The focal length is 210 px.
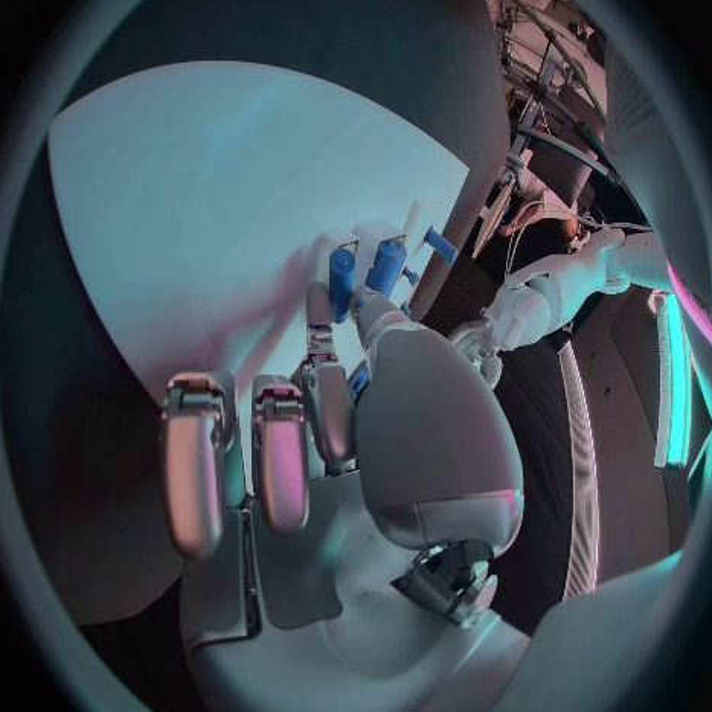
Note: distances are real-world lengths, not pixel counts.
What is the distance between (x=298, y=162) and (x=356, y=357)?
24.9cm

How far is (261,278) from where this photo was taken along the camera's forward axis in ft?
0.31

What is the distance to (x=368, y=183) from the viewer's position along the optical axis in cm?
11.4

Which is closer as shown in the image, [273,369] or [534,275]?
[273,369]

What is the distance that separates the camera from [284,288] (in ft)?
0.37

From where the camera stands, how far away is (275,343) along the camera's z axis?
0.440 feet

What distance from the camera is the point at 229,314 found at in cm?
9.1

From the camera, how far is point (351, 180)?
0.336 feet

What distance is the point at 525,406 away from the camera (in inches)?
51.60

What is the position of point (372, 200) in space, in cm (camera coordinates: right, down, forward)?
(1.2, -8.6, 12.6)

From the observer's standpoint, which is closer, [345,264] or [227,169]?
[227,169]

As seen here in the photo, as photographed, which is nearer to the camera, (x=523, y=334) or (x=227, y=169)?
(x=227, y=169)

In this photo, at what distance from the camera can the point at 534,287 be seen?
0.947ft

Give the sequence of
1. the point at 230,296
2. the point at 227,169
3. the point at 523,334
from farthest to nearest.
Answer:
the point at 523,334 → the point at 230,296 → the point at 227,169

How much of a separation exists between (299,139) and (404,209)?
0.12 meters

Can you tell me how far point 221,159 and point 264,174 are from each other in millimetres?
19

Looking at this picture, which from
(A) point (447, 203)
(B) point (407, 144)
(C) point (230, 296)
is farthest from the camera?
(A) point (447, 203)

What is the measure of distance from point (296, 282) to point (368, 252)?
0.05 metres

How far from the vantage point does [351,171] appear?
3.85 inches

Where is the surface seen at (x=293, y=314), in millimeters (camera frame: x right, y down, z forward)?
(-42, -22, 133)

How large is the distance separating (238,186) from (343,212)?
68 millimetres

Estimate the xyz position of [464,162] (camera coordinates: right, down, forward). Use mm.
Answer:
(147, -210, 208)

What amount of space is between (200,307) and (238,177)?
0.05 meters
